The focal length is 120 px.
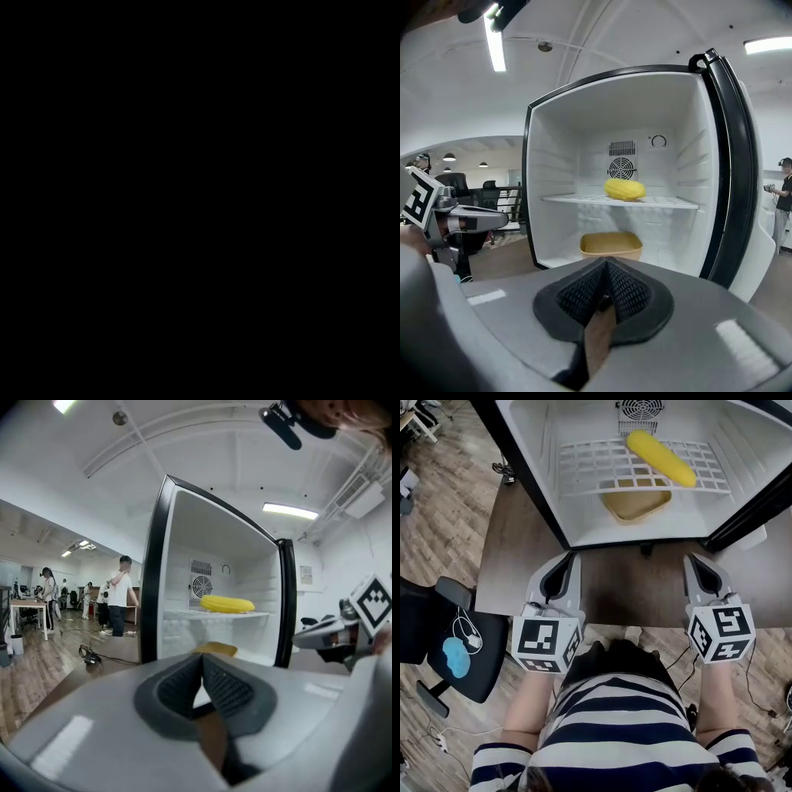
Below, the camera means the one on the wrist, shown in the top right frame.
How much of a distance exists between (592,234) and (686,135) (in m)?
0.384

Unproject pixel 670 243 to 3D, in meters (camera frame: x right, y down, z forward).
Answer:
(0.235, 0.154, 0.308)

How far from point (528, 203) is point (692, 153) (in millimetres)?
401

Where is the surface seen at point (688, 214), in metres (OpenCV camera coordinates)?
(0.201, 0.042, 0.207)

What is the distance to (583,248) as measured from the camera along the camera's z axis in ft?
1.066

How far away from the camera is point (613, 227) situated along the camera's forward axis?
41.7 centimetres

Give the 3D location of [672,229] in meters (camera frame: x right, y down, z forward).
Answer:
(0.238, 0.106, 0.311)

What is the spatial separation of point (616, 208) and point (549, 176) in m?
0.244

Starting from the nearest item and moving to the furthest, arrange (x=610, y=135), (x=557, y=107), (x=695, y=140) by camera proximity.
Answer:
(x=695, y=140) < (x=557, y=107) < (x=610, y=135)

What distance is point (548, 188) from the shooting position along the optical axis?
32.9cm

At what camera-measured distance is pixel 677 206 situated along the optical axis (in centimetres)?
18.1

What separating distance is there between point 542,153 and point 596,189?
22.0 cm

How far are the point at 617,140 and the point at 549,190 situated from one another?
0.287 meters

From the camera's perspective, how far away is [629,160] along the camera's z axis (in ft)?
1.218

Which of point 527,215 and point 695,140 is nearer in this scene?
point 695,140

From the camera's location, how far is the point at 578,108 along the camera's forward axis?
0.260 m

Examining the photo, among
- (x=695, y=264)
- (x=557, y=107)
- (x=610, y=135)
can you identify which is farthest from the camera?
(x=610, y=135)

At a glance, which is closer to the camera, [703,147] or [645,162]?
[703,147]

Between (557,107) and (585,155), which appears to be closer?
(557,107)

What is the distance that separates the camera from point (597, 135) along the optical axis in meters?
0.405

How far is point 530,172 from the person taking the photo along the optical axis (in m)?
0.274

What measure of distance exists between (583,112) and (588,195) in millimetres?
255

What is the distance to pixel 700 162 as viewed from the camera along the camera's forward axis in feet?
0.516
